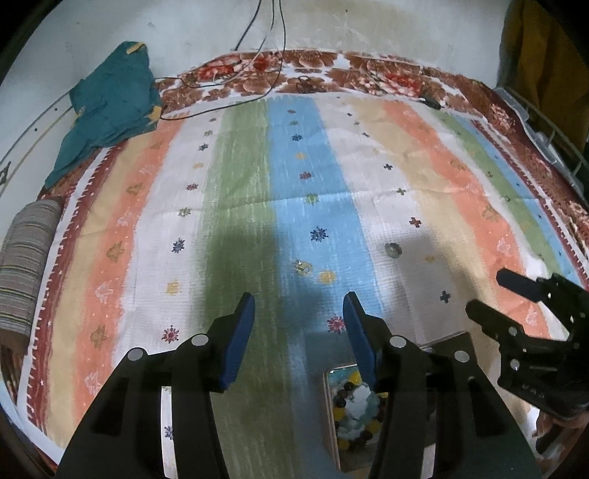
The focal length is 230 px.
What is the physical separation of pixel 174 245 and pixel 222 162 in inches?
6.98

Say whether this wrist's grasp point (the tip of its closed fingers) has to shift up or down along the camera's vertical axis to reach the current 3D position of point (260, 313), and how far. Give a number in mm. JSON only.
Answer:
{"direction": "down", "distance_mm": 39}

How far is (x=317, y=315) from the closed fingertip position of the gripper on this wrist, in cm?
11.2

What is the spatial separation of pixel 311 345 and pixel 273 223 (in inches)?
6.31

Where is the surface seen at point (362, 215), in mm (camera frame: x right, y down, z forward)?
(87, -38, 302)

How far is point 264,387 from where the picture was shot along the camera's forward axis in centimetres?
18.4

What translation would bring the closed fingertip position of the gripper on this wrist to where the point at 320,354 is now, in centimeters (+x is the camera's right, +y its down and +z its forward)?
(2.2, 7.7, 7.7)

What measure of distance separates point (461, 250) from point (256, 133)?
42.7cm

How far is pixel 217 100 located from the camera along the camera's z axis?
53.2 cm

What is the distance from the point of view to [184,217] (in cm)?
29.8

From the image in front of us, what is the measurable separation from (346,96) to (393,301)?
572mm

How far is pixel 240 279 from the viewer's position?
25.1 centimetres

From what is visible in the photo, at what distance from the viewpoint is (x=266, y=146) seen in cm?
39.3

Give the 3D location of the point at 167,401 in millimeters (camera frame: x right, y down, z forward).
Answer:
(-138, 166, 164)

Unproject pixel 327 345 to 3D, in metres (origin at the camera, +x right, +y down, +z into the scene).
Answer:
(0.030, 0.104, 0.213)

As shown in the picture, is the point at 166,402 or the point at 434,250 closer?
the point at 166,402

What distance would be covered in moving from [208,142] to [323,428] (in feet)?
1.628

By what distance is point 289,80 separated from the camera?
22.99 inches

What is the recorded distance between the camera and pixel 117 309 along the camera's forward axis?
21.9 cm

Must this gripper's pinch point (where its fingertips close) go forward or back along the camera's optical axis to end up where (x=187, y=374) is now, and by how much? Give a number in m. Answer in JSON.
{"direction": "back", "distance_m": 0.072}

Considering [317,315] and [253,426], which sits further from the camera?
[317,315]

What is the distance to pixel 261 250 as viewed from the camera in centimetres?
27.5

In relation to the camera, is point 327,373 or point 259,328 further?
point 259,328

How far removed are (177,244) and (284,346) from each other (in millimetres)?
190

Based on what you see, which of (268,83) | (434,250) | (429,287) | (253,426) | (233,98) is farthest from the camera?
(268,83)

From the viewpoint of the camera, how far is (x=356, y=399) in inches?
6.88

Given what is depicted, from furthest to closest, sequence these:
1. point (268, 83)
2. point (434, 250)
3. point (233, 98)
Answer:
1. point (268, 83)
2. point (233, 98)
3. point (434, 250)
